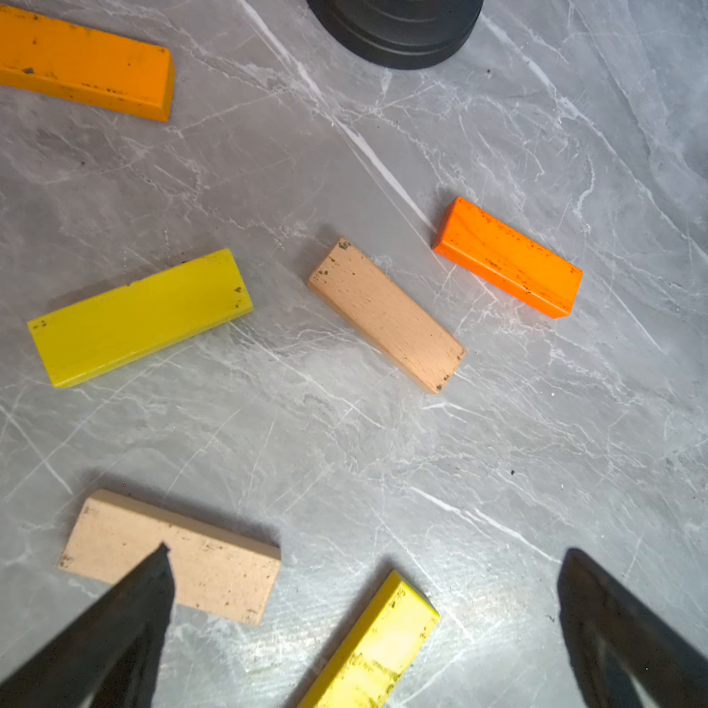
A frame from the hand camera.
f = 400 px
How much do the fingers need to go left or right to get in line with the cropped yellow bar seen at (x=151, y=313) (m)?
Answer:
left by 0.099
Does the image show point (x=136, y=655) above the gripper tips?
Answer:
no
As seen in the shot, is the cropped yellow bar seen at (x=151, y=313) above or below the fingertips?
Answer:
above
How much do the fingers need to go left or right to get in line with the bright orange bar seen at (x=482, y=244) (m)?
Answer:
right by 0.063
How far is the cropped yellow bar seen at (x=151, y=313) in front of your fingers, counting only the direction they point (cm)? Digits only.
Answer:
10.5
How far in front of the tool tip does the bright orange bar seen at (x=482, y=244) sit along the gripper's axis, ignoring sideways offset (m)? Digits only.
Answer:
0.162
